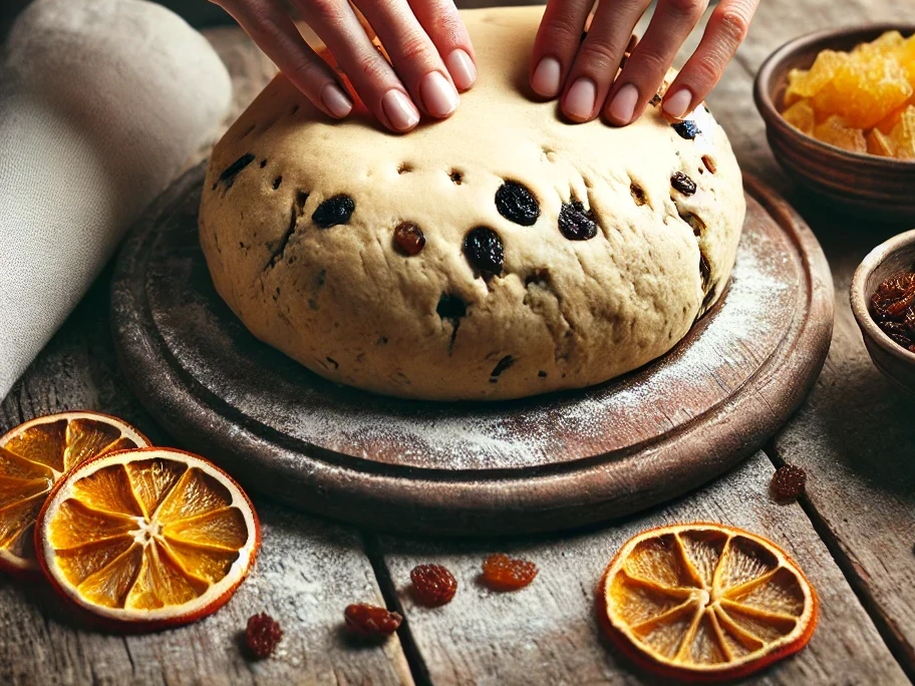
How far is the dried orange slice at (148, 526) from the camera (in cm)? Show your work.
Opposite edges: (35, 537), (260, 537)
True size ≈ 7.0 cm
Size in pixels = 260 − 35 = 225 px
Focal length ≈ 1730 px
Depth = focal length × true size / size in pixels = 1730 × 7.0 / 225 = 53.8 cm
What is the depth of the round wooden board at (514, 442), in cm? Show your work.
Opposite edges: (111, 334), (828, 352)
True size ≈ 24.0 cm
Size in pixels = √((828 − 111)² + (352 − 334)²) = 717 px
Depth = focal length × true size / size in pixels = 1730 × 24.0 / 717 = 57.9 cm
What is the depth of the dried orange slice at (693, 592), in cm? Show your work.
Opposite edges: (596, 603), (818, 603)
True size ≈ 6.8 cm
Size in pixels = 818 − 596 = 222 px
Depth = focal length × true size / size in pixels = 1730 × 6.8 / 222 = 53.0 cm
